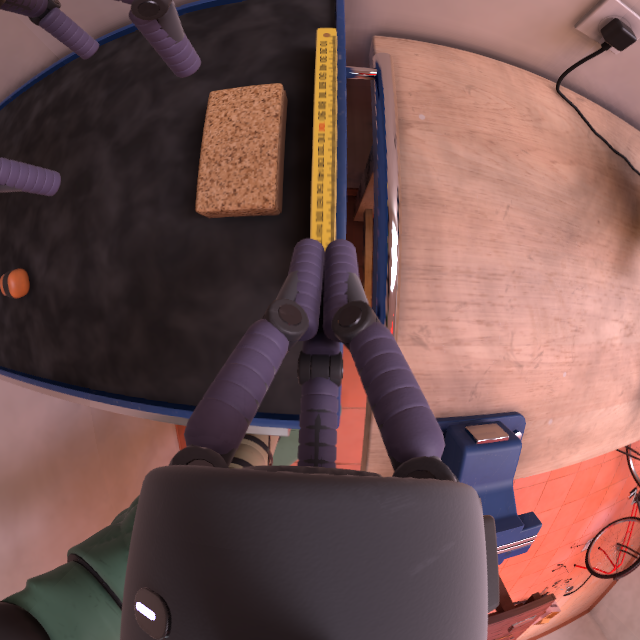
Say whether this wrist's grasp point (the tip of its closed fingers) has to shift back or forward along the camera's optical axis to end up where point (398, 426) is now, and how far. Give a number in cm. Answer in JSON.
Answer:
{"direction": "back", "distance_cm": 6.6}

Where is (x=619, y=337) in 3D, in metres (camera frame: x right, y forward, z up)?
(0.475, 0.305, -0.028)

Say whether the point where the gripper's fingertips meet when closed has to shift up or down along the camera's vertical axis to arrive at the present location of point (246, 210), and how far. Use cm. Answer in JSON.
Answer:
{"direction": "up", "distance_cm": 5.9}

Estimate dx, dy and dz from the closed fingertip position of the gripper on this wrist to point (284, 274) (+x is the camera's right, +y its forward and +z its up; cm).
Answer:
(-3.0, 10.5, 1.5)

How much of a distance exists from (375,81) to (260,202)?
234 millimetres

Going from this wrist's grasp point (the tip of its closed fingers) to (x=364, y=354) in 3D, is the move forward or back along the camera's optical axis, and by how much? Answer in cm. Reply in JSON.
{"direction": "back", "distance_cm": 4.8}

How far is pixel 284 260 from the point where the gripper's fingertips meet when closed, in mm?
110

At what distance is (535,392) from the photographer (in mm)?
321

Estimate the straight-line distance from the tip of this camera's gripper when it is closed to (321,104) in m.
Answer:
0.146

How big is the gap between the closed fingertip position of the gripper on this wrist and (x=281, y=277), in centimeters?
11.1

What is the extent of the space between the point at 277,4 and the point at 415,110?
0.203 m

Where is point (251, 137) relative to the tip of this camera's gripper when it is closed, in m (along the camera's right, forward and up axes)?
(-0.053, 0.062, 0.114)

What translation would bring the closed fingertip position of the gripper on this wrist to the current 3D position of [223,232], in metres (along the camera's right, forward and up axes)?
(-0.081, 0.102, 0.050)

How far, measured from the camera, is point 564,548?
1412 mm

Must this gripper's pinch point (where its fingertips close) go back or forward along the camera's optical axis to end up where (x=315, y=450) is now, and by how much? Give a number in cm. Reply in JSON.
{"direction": "back", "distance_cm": 3.3}

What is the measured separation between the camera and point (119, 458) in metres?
0.790

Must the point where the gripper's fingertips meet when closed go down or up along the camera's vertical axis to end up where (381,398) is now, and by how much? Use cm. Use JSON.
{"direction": "down", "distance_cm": 4.0}

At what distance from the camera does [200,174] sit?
19.5 cm

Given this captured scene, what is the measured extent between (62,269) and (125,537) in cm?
36.0

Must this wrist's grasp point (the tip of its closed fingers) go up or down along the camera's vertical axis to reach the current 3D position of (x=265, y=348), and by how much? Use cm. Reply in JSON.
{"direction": "down", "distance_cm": 2.9}
